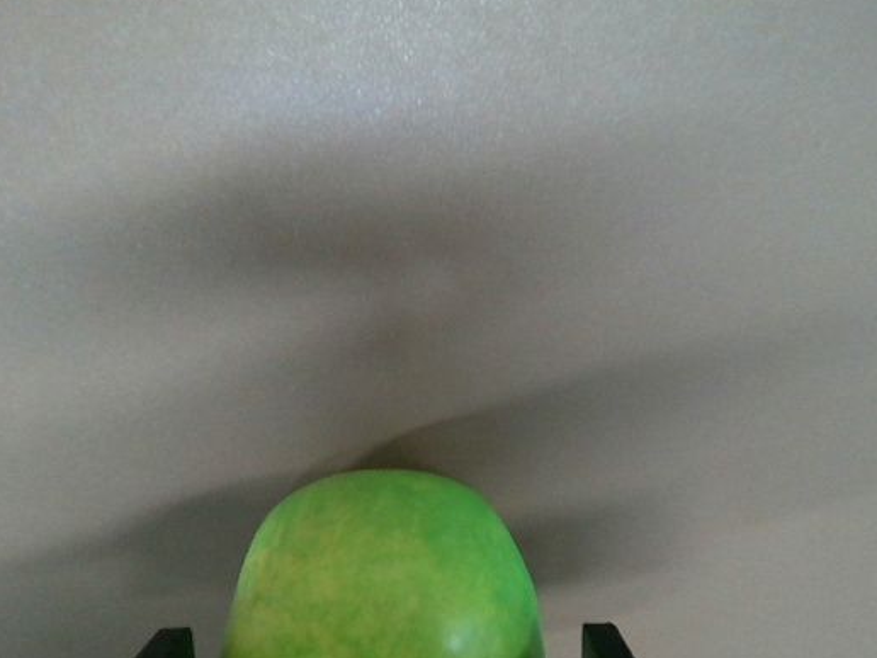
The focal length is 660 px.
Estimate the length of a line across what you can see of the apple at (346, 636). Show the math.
True size: about 7.2 cm
Endpoints: (226, 636), (541, 636)
Size in pixels = 541 - 226 = 315 px
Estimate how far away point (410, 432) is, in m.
0.182
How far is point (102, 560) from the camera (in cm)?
19.4
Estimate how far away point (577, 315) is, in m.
0.170
